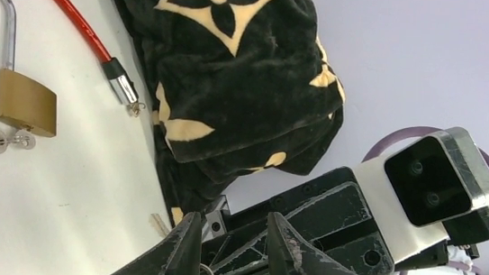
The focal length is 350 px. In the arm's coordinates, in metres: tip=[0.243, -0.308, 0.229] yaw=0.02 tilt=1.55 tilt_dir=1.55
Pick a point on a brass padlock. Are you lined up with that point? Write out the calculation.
Brass padlock: pixel (23, 104)
Going straight down, the gripper lands: left of the picture
Error right in the picture ≈ 0.008 m
Error up in the picture ≈ 0.160 m
Picture right, in the arm's axes = (cos(yaw), sin(yaw)) = (cos(0.02), sin(0.02)) = (1.000, 0.020)
Picture up, in the arm's axes = (-sin(yaw), cos(yaw)) = (-0.020, 1.000)
Move = error right × picture right + error up × picture up = 0.008 × (1.000, 0.020) + 0.160 × (-0.020, 1.000) = (0.005, 0.160) m
Target = tip + move = (0.243, -0.308) + (0.005, 0.160) = (0.248, -0.148) m
Distance to move = √(0.005² + 0.160²) = 0.160 m
Lined up (within 0.02 m)? 0.160 ≥ 0.02, so no
